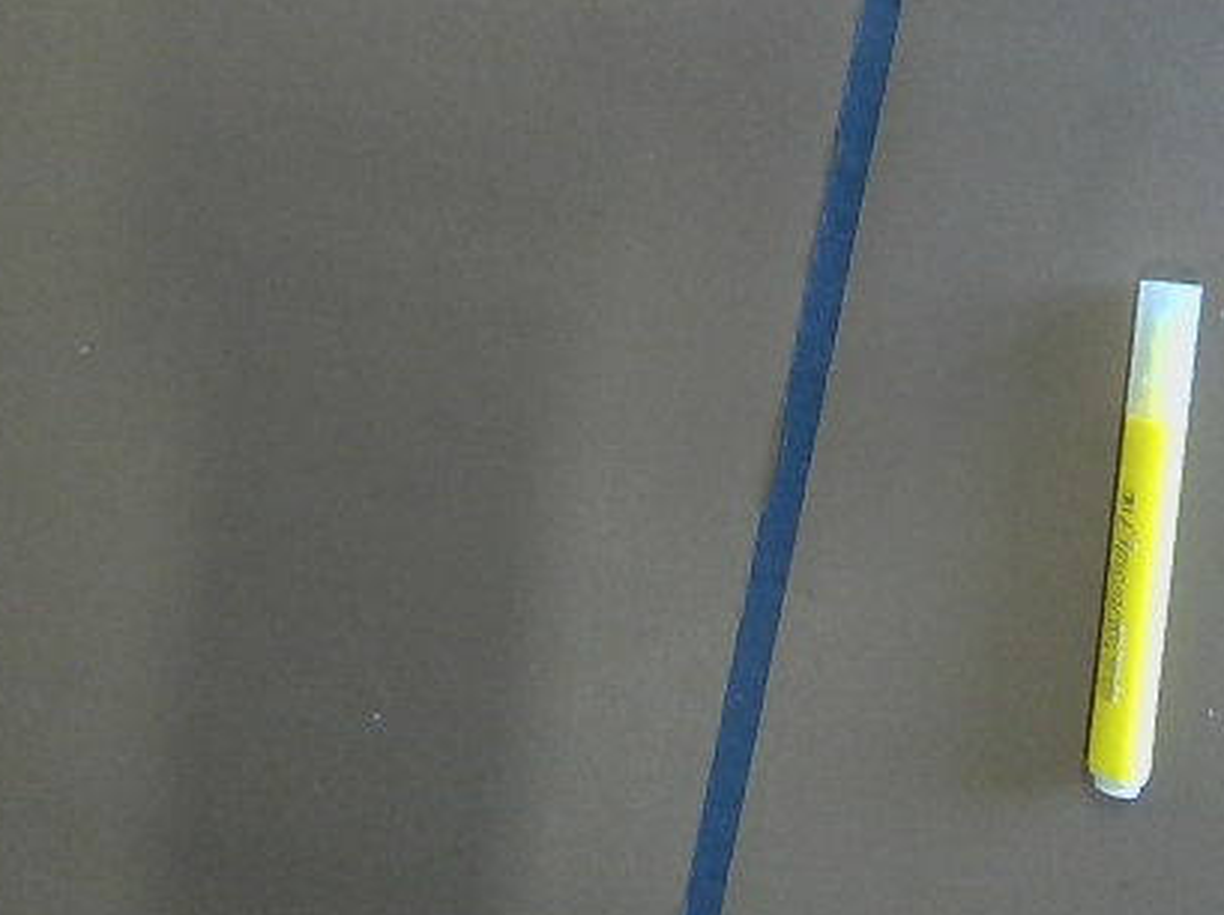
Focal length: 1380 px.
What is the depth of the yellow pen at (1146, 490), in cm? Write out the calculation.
Actual size ≈ 13.3 cm
Endpoints: (1114, 796), (1169, 282)
Apparent size = √((1169 - 1114)² + (796 - 282)²) = 517 px
Distance from the camera = focal length · actual size / apparent size = 1380 · 13.3 / 517 = 35.5 cm
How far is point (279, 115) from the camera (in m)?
0.353
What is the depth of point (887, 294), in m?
0.358
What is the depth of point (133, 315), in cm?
35.5
